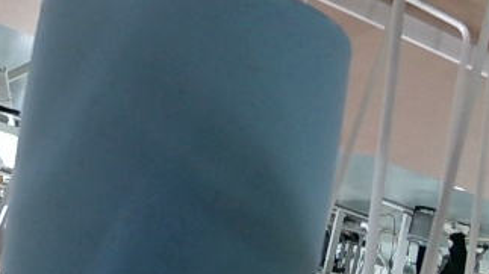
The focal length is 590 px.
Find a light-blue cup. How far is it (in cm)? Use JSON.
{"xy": [168, 223], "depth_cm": 10.1}
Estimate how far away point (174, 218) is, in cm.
10.1
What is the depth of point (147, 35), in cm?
10.2
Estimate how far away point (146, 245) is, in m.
0.101
